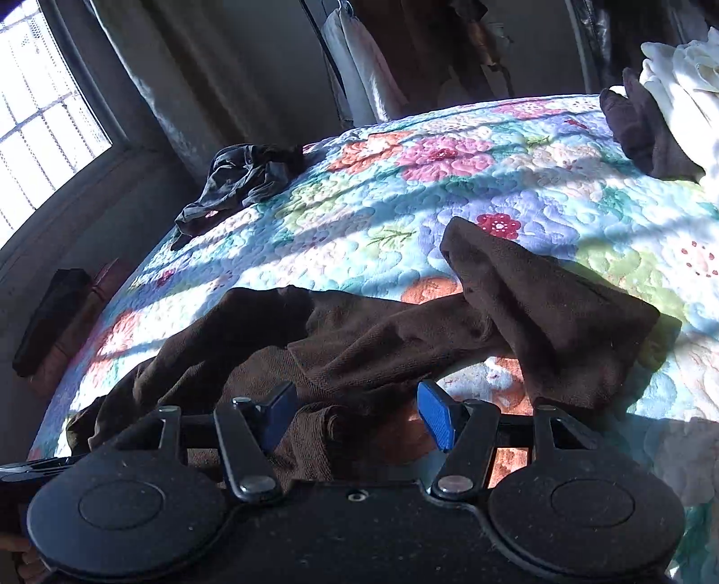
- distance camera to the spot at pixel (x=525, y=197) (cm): 31.0
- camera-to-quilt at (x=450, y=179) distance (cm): 38.6
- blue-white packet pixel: No blue-white packet in view.
